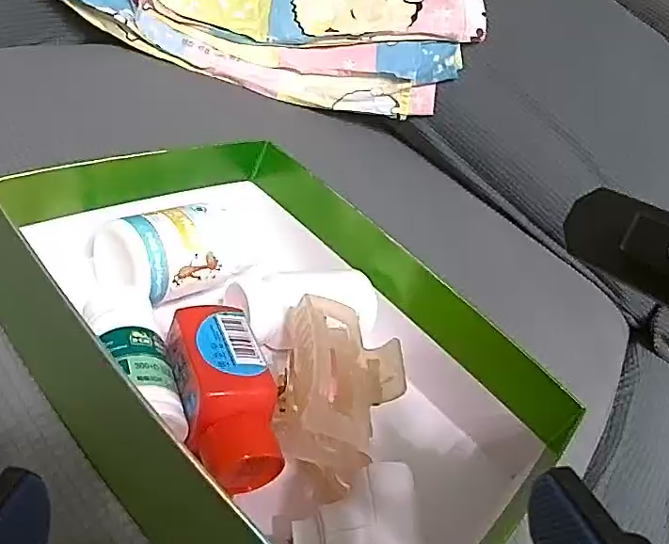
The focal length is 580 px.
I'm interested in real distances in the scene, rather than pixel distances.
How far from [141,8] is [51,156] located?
0.291 metres

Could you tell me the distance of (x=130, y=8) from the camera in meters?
0.581

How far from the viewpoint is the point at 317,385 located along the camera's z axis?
0.249 m

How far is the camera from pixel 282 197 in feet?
1.254

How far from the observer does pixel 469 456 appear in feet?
1.074

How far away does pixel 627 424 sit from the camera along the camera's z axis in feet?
1.577

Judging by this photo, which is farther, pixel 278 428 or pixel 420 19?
pixel 420 19

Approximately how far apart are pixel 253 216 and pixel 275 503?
185 millimetres

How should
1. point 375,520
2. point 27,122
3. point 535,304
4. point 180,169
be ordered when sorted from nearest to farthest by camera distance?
1. point 375,520
2. point 180,169
3. point 27,122
4. point 535,304

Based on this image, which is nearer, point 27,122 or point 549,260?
point 27,122

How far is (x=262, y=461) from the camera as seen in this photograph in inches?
8.84

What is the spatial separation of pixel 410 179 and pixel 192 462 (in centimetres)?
51.6

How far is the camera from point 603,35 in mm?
659

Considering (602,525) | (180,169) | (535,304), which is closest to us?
(602,525)

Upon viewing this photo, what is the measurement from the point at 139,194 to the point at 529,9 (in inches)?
22.80

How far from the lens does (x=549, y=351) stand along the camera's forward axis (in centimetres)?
47.3

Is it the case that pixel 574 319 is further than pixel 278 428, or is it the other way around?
pixel 574 319

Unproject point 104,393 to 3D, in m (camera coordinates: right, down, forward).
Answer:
(-0.084, 0.044, 0.197)

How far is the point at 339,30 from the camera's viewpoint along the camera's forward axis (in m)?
0.677

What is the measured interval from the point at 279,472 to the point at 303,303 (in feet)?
0.287

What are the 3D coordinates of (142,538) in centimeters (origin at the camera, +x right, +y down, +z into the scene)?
(-7.9, 11.0, 21.3)

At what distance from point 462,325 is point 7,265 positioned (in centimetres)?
24.7

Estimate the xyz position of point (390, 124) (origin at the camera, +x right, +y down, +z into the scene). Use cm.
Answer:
(7.2, -18.5, 71.4)
